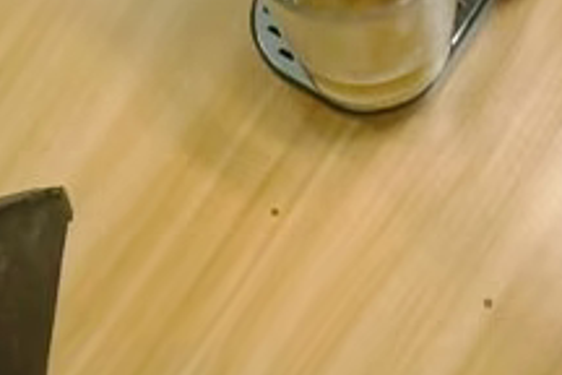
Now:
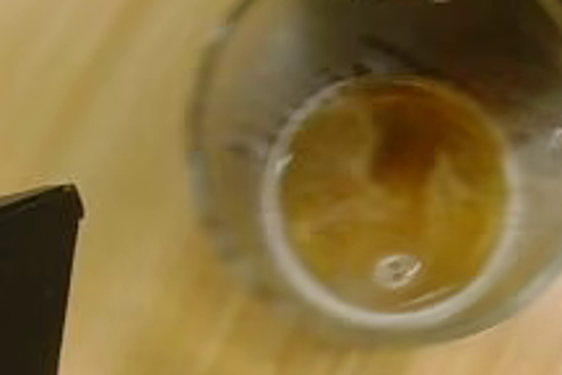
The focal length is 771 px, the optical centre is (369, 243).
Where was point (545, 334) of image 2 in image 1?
[477, 137]
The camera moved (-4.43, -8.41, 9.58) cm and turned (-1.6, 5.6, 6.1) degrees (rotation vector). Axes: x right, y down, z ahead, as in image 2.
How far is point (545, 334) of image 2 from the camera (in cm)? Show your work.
Same point in image 1: (477, 137)
Lens distortion: small
With the camera's turn undone = (477, 137) rotated by (1.6, -5.6, -6.1) degrees = (388, 109)
Disparity in y = 109 - 334 = -225 px
Pixels from centre = 109 - 243 = -134 px
Depth = (focal length * move down - pixels from centre * move ahead) / disparity = (771 * (-8.41) - (-134) * 9.58) / (-225) = (-6484.11 - (-1283.72)) / (-225) = -5200.39 / (-225) = 23.1 cm
